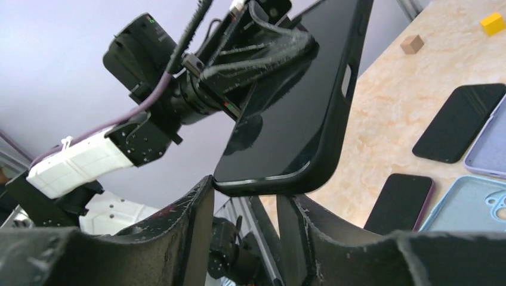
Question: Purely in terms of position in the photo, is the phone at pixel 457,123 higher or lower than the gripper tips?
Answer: The phone at pixel 457,123 is higher in the photo.

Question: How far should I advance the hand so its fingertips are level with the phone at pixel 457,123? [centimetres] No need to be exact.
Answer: Around 20 centimetres to go.

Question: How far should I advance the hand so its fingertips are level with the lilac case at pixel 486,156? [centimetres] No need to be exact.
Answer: Around 12 centimetres to go.

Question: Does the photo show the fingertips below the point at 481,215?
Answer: No.

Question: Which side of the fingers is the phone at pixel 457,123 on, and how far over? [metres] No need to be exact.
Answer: Probably 0.32 metres right.

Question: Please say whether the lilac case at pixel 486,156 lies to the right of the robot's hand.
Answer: yes

